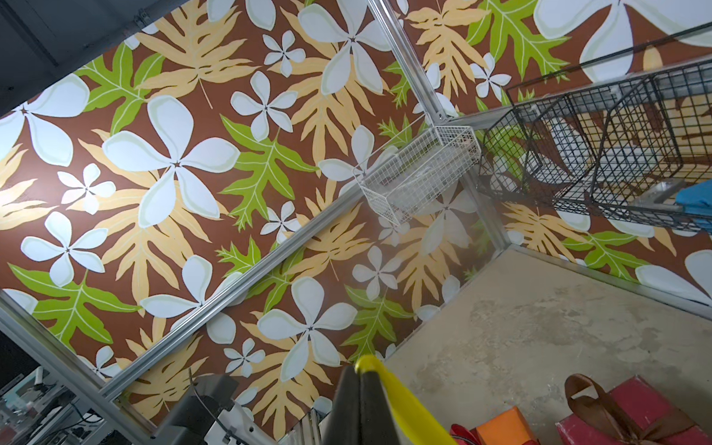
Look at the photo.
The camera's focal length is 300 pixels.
(1) Would the spot at pixel 470,351 be farther from the viewpoint than the spot at pixel 614,444? Yes or no?
Solution: Yes
(2) Would the spot at pixel 388,310 be farther from the viewpoint than the spot at pixel 227,355? Yes or no?
Solution: Yes
(3) Would the spot at pixel 524,277 be farther from the viewpoint than the spot at pixel 464,50? Yes or no?
Solution: Yes
(4) Distance of the spot at pixel 97,406 from the lens? Reply in plain English.
Solution: From the lens, the spot at pixel 97,406 is about 0.679 meters away.
